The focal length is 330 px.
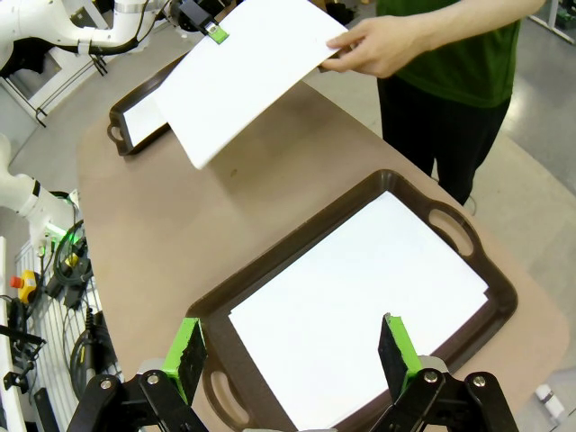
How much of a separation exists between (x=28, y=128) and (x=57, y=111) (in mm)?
598

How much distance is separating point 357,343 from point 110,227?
0.552 metres

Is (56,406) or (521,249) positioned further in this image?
(521,249)

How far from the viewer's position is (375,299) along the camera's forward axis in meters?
0.408

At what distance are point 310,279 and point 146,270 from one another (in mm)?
304

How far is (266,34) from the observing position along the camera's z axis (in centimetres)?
44.0

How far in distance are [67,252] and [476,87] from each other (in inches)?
44.01

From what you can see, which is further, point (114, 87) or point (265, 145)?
point (114, 87)

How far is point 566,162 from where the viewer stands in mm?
1226

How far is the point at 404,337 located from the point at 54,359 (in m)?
0.963

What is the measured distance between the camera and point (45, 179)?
2649mm

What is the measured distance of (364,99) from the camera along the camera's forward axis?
1749mm

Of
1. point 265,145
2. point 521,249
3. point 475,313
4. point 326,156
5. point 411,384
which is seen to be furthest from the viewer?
point 521,249

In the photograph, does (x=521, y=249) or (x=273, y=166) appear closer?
(x=273, y=166)

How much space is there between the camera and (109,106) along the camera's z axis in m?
2.864

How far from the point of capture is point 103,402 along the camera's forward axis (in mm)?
76

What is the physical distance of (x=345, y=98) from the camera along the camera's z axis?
179.1 centimetres

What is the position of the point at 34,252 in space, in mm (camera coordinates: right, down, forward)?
(-881, 94, 876)

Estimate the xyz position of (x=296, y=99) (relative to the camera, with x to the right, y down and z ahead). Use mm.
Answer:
(15, -262, 644)

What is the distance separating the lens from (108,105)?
2883 millimetres

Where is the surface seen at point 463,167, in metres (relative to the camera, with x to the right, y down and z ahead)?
(0.479, -0.158, 0.797)

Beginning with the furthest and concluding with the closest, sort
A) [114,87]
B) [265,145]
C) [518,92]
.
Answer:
[114,87] → [518,92] → [265,145]

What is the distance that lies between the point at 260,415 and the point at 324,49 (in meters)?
0.498
